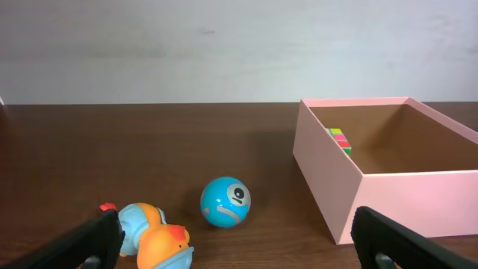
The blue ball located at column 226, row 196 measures 5.6 cm across.
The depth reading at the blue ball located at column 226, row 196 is 26.1 cm.
